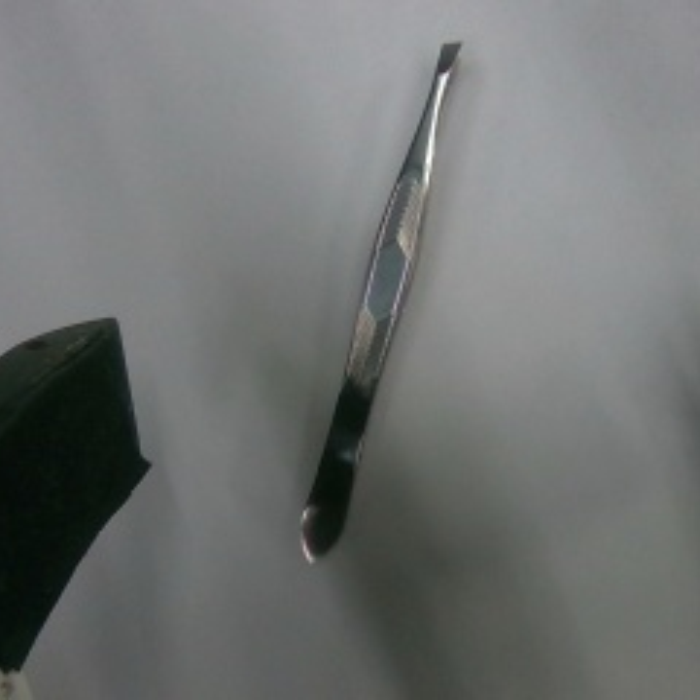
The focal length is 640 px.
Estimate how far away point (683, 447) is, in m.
0.10
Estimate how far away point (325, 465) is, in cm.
10.8
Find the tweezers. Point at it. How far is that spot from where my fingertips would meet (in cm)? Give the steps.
Where the fingertips would meet: at (451, 386), depth ~ 11.2 cm
Tweezers: at (395, 249), depth ~ 10.9 cm
Ahead = object depth - fingertip depth = 10.9 - 11.2 = -0.3 cm
Right of the fingertips ~ -1.0 cm
Down from the fingertips ~ -2.4 cm
Total distance = sqrt(ahead**2 + right**2 + down**2) = sqrt((-0.3)**2 + (-1.0)**2 + (-2.4)**2) = 2.6 cm
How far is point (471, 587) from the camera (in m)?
0.11
